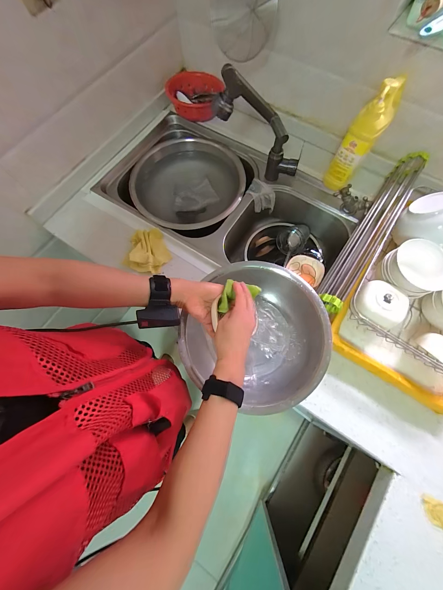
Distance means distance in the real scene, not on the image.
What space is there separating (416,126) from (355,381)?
64.5cm

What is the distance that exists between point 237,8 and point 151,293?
728 millimetres

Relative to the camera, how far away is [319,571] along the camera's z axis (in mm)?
635

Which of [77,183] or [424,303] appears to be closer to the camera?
[424,303]

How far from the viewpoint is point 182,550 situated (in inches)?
8.79

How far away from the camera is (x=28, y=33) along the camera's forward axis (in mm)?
478

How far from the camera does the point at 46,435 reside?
0.21 meters

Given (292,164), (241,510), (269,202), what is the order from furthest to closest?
(241,510), (269,202), (292,164)

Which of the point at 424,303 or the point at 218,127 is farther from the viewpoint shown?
the point at 218,127

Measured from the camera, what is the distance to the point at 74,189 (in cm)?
68.2

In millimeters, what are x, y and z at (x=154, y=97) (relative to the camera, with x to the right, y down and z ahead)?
(-216, -641, 768)

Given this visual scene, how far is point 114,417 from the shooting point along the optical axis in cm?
27.2

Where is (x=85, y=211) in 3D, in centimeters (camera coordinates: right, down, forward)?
(-39.3, -24.2, 68.6)

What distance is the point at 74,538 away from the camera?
208mm

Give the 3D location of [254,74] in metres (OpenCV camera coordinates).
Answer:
(0.091, -0.613, 0.656)

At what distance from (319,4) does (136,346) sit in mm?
839

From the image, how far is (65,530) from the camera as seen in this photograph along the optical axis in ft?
0.66

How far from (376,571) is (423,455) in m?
0.22

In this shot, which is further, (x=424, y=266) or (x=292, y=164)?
(x=292, y=164)

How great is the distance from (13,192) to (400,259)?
91.6cm

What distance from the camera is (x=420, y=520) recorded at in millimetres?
446

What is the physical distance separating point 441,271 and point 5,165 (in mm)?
972

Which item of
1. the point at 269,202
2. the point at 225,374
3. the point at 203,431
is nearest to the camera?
the point at 203,431
